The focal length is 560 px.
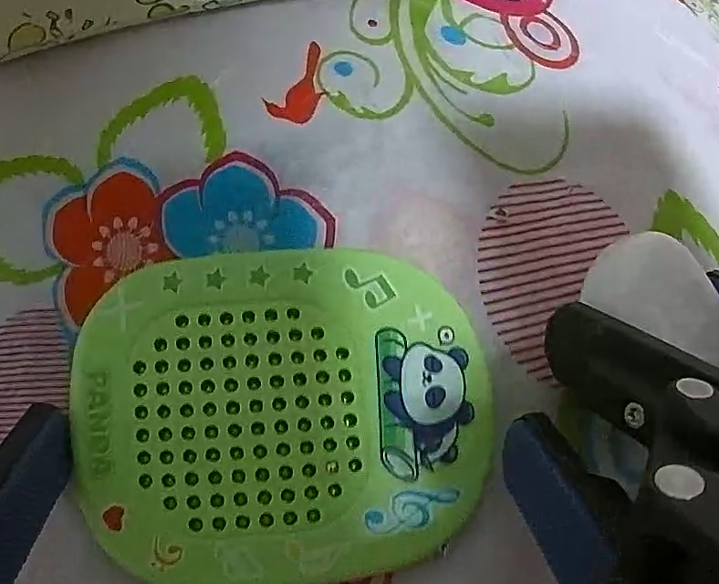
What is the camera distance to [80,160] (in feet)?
0.425

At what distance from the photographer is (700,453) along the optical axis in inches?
2.92

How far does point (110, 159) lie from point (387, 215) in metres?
0.073

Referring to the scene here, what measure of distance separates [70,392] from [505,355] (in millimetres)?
101

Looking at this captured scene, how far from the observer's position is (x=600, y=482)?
85mm

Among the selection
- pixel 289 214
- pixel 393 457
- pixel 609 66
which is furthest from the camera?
pixel 609 66

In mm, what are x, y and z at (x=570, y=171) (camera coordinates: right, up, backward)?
(65, 35, -158)

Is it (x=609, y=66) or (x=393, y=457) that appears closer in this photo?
(x=393, y=457)

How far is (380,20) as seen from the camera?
16.5 centimetres

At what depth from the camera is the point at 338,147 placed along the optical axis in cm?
14.5

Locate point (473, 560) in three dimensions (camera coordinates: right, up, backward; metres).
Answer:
(0.028, -0.062, -0.118)

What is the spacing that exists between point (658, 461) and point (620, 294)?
0.183 feet

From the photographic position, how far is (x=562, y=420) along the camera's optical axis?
5.24 inches

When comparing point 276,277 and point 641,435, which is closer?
point 641,435

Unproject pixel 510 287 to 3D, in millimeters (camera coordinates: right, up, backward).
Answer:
(39, 1, -142)

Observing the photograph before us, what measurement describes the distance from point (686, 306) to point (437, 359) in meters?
0.065

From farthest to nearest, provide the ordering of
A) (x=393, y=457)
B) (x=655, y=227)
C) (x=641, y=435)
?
(x=655, y=227), (x=393, y=457), (x=641, y=435)

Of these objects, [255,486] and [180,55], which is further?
[180,55]

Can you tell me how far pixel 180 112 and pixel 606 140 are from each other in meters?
0.132

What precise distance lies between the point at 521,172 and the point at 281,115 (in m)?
0.070

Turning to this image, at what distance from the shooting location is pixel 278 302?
12.0cm

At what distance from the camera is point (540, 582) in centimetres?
11.9

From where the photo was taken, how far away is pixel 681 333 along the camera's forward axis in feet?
0.393
